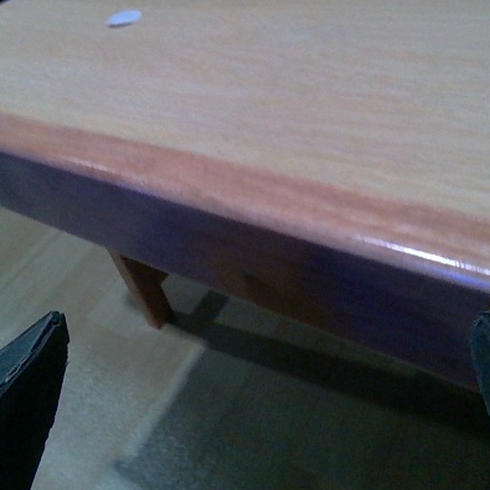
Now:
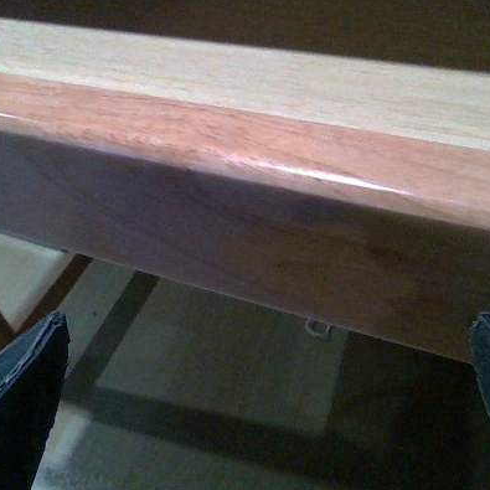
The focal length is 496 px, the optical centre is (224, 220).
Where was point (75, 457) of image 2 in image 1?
[195, 375]
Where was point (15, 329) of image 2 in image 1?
[150, 271]
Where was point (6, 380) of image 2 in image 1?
on the gripper
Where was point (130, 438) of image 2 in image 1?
[241, 365]
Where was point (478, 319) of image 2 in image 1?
on the gripper
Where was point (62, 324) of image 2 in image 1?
on the gripper
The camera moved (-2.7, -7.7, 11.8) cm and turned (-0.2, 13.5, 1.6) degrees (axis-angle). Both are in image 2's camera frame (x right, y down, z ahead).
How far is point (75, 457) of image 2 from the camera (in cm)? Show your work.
Match in image 1: (195, 375)
Lens distortion: small
Corrected for the turn = (195, 375) rotated by (0.2, -13.5, -1.6) degrees = (79, 382)
Shift in y = 382 - 457 = -75 px
Pixels from centre = 382 - 220 = 162 px
Depth = (focal length * move down - pixels from centre * move ahead) / shift = (496 * (-7.7) - 162 * 11.8) / (-75) = (-3819.2 - 1911.6) / (-75) = -5730.8 / (-75) = 76.4 cm
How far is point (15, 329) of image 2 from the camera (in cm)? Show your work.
Match in image 1: (150, 271)
Lens distortion: small
Corrected for the turn = (150, 271) rotated by (0.2, -13.5, -1.6) degrees = (25, 276)
Shift in y = 276 - 329 = -53 px
Pixels from centre = 276 - 220 = 56 px
Depth = (focal length * move down - pixels from centre * move ahead) / shift = (496 * (-7.7) - 56 * 11.8) / (-53) = (-3819.2 - 660.8) / (-53) = -4480 / (-53) = 84.5 cm
